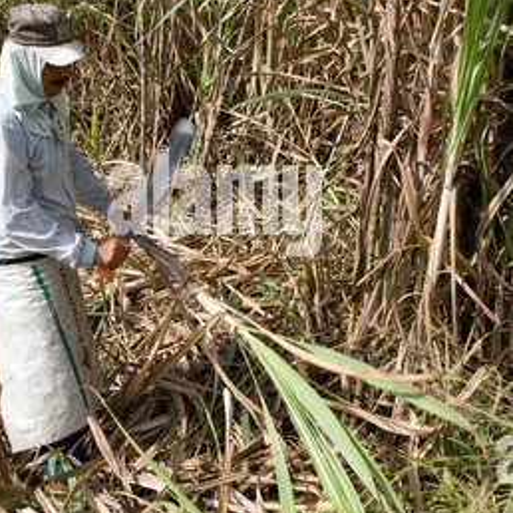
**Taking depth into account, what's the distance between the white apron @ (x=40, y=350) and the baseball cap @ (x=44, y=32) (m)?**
1.04

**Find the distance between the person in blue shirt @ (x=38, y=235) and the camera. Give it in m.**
3.14

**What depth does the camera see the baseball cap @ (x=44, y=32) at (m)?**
3.06

